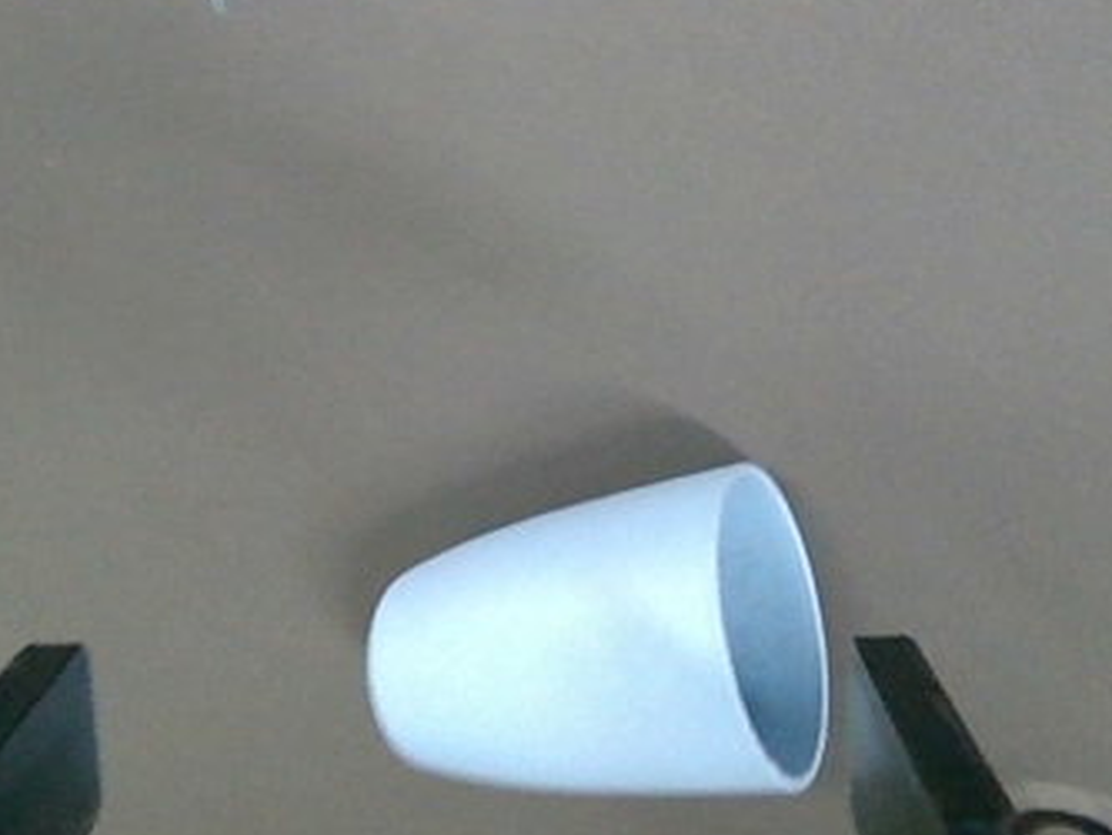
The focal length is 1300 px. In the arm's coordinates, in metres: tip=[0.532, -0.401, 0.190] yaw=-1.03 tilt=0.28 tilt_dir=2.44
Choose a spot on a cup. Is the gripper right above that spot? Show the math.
Cup: at (626, 639)
Going straight down, the gripper lands at: (708, 340)
Gap right in the image: about -0.007 m
Gap up in the image: about -0.051 m
Image right, in the arm's axes = (cos(yaw), sin(yaw)) = (cos(-1.03), sin(-1.03)) = (0.515, -0.857)
Image up, in the arm's axes = (-sin(yaw), cos(yaw)) = (0.857, 0.515)
Move = gap right * image right + gap up * image up = -0.007 * (0.515, -0.857) + (-0.051) * (0.857, 0.515) = (-0.047, -0.020) m
New position = tip + move = (0.532, -0.401) + (-0.047, -0.020) = (0.485, -0.421) m
Length of the move = sqrt((-0.047)^2 + (-0.020)^2) = 0.051 m
Lined up (within 0.02 m)? 0.051 >= 0.02, so no
